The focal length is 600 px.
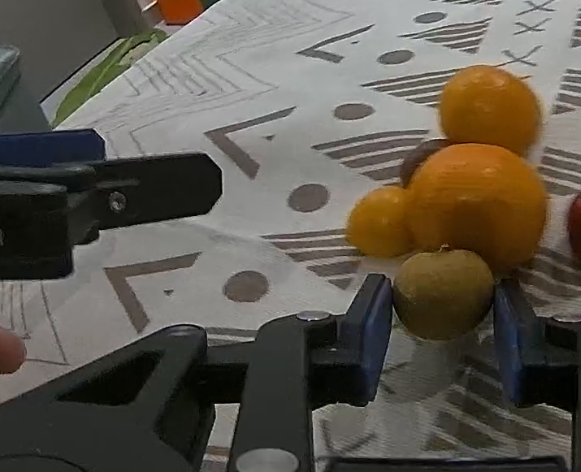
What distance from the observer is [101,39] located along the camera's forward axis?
8.982 ft

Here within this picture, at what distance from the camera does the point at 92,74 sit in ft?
8.395

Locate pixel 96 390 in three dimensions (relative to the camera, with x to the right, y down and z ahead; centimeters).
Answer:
(-2.9, 2.3, 8.5)

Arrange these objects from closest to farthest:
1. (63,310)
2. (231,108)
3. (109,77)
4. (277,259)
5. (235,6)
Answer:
(277,259)
(63,310)
(231,108)
(235,6)
(109,77)

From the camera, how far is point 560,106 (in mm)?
220

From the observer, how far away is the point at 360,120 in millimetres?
257

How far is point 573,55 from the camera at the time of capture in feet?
0.777

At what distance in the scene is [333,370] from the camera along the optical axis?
97 mm

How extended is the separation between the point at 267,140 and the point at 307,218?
5.4 centimetres

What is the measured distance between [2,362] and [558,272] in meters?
0.178

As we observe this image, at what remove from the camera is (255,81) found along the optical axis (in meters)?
0.326

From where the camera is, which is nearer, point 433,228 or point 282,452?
point 282,452

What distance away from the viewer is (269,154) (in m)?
0.269

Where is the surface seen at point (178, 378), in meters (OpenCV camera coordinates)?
(-0.016, 0.020, 0.083)

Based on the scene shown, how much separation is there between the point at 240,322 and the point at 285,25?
23.4cm

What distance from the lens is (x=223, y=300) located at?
0.222 meters

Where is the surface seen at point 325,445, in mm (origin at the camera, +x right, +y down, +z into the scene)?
(7, 60, 167)

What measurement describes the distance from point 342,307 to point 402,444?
55 mm

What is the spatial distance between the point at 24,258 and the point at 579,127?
7.64 inches

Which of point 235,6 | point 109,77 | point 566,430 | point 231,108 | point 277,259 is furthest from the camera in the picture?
point 109,77

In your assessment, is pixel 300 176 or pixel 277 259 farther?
pixel 300 176

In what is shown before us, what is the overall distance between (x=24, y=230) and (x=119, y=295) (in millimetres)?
119

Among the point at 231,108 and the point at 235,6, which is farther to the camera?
the point at 235,6
